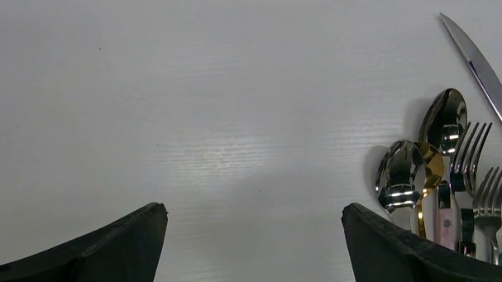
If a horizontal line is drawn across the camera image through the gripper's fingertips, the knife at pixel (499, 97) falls above it.
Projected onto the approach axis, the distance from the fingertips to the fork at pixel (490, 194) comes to 7.3 cm.
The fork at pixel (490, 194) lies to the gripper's right.
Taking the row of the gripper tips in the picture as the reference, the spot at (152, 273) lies below it.
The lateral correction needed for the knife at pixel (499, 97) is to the right.
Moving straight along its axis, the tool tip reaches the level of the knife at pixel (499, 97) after 14.1 cm.
